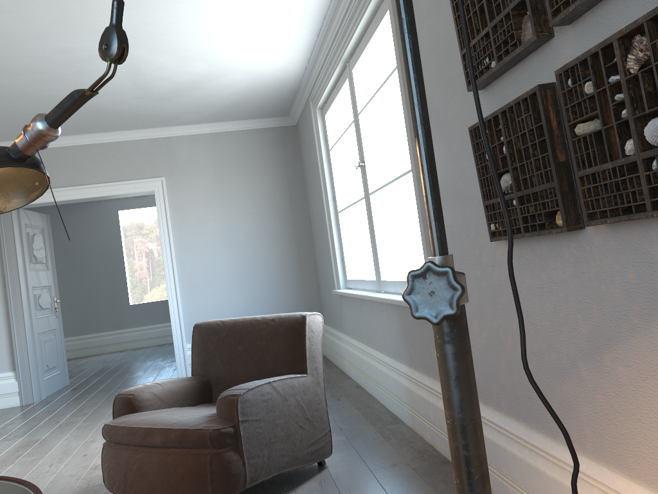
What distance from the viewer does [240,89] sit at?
532 centimetres

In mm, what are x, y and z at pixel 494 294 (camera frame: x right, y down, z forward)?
(629, 196, 2166)

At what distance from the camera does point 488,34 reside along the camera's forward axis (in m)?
1.86

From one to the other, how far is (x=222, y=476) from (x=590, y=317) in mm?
1519

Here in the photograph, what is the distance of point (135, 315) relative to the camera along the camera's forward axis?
1000 cm

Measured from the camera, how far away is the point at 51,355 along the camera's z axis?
646 centimetres

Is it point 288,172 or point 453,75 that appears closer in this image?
point 453,75

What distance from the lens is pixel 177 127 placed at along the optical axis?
20.6 ft

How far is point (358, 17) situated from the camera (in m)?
3.44

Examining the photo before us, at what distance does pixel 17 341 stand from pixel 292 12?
4.45m

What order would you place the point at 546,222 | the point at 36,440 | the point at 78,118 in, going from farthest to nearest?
the point at 78,118 > the point at 36,440 > the point at 546,222

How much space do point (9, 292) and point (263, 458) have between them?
4.62m

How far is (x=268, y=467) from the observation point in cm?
246

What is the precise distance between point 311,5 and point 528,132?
2.57 meters

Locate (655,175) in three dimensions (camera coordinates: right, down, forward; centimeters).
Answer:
(70, -14, 122)

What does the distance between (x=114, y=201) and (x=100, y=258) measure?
102cm

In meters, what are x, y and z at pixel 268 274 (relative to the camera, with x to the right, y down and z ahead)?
(-0.68, 0.35, 6.42)

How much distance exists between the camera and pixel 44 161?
608cm

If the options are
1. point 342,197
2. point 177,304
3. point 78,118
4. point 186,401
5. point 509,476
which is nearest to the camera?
point 509,476

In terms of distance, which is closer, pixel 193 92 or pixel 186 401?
pixel 186 401

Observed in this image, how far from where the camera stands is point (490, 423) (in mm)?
2290

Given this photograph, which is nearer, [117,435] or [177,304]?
[117,435]

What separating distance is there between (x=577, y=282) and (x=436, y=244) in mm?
1279
